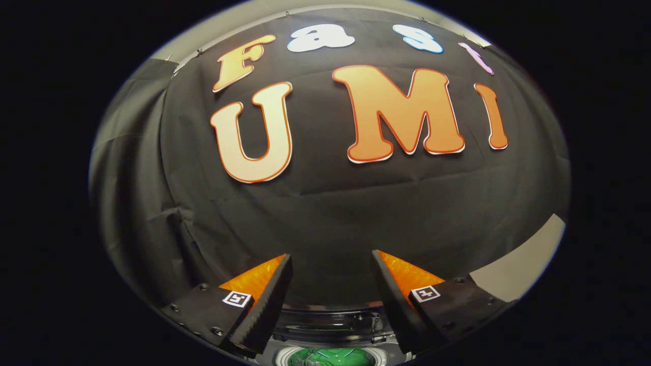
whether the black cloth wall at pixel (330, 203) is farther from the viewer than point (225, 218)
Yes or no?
No
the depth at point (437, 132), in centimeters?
Around 36.1 centimeters
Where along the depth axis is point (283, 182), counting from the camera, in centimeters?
Around 46.5 centimeters
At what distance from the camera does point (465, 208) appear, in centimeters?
Around 41.9 centimeters
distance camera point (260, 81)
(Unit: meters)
Around 0.400 meters
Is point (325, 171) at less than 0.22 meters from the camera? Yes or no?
No
